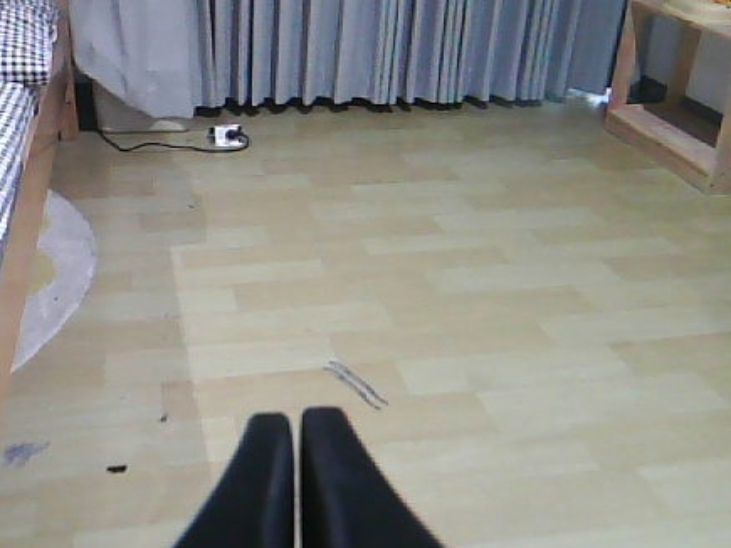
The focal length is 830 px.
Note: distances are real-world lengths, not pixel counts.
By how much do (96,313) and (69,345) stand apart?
135 millimetres

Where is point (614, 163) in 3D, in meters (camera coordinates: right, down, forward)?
(0.832, -0.372, 2.906)

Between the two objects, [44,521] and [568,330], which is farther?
[568,330]

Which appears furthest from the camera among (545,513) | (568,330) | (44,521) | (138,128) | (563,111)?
(563,111)

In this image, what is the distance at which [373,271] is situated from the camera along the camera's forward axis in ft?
6.950

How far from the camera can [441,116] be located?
10.689ft

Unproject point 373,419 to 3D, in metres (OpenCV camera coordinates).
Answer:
(0.015, 0.277, 1.599)

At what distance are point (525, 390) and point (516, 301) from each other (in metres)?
0.360

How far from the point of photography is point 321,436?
108mm

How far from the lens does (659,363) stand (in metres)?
1.859

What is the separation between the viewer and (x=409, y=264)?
2.170 metres

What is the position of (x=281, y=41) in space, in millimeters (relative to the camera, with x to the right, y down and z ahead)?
(-309, -857, 3038)

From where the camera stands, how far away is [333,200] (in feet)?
8.179

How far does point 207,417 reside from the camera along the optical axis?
155.7 centimetres

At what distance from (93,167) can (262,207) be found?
61.2 centimetres

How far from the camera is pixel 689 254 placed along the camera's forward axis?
7.675 feet

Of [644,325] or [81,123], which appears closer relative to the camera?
[644,325]

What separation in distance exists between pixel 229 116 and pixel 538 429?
1922 millimetres

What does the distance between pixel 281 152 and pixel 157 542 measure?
176.0 cm

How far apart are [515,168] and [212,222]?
3.523ft

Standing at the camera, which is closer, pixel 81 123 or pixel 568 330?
pixel 568 330

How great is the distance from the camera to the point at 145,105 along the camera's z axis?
2816mm

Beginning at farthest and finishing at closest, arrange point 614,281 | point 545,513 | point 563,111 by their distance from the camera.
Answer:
point 563,111
point 614,281
point 545,513
